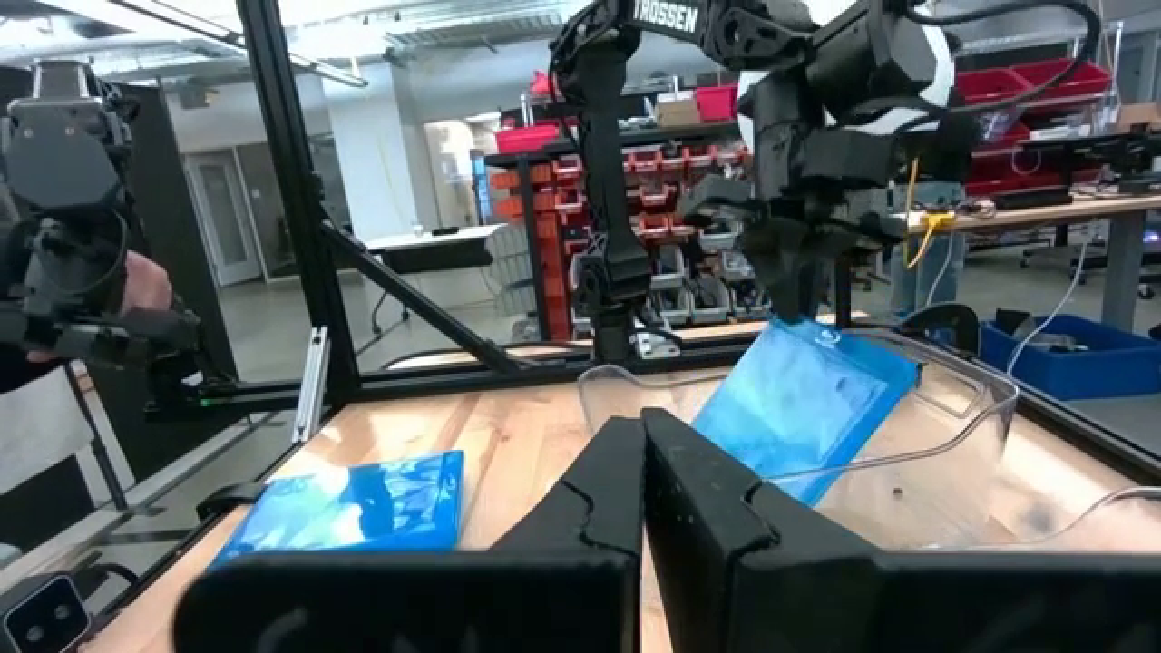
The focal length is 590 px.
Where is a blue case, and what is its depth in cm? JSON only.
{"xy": [372, 506], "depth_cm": 45.4}
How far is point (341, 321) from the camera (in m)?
0.746
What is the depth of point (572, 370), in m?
0.748
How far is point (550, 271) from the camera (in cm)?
260.8
